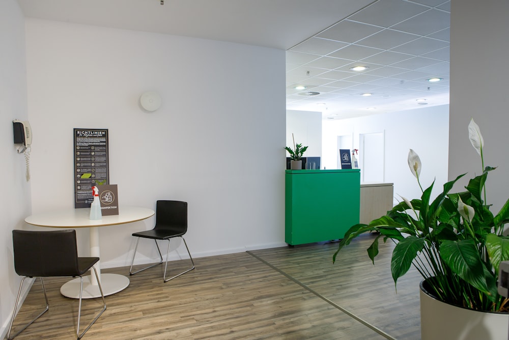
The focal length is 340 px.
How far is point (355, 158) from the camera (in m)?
5.705
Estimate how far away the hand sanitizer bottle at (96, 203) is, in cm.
307.8
